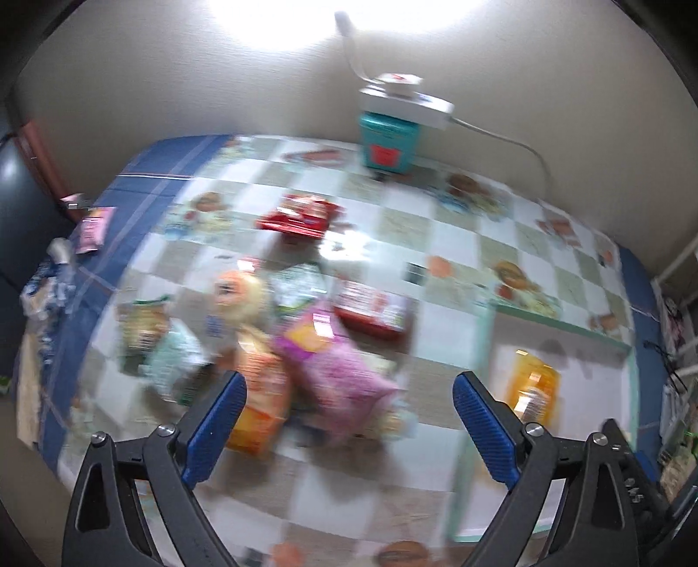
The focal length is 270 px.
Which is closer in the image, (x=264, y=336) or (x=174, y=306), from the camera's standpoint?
(x=264, y=336)

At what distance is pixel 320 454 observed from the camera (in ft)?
0.662

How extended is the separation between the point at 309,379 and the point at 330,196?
0.247m

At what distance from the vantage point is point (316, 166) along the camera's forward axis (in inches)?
14.63

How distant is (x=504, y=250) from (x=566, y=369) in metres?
0.176

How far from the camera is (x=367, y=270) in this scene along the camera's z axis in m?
0.286

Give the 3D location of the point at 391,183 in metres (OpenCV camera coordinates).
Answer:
(0.064, -0.168, 0.357)

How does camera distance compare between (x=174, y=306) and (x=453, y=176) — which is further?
(x=453, y=176)

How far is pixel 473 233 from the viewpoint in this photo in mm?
319

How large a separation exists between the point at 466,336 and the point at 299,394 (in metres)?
0.173

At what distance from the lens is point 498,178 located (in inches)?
14.70

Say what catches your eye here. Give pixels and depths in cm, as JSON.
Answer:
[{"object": "orange packet", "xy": [258, 406], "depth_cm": 18.8}, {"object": "pink packet", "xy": [345, 375], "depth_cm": 17.9}, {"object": "checkered counter", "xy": [441, 218], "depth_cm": 32.7}]

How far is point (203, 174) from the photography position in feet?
1.196

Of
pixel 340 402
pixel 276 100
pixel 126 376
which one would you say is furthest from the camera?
pixel 276 100

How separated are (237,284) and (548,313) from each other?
356 mm

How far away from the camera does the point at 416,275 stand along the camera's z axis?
0.935 ft

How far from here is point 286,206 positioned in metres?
0.272

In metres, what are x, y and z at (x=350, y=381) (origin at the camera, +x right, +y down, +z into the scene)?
(0.002, 0.056, 0.177)
